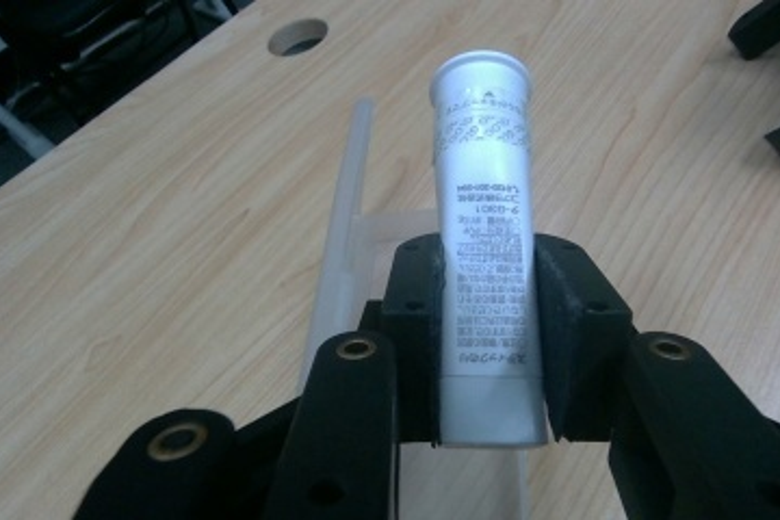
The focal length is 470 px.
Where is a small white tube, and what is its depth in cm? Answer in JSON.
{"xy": [490, 399], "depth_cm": 8.5}
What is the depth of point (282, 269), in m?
0.238
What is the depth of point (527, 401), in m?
0.085
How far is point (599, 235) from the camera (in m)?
0.217
